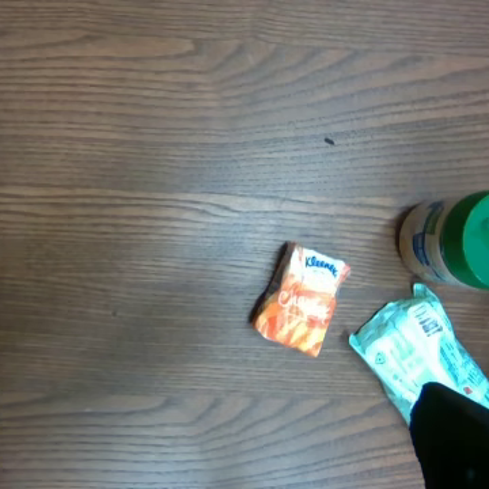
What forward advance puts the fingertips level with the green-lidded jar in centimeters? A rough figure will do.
18 centimeters
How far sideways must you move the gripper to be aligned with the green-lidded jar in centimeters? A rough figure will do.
right 18 centimeters
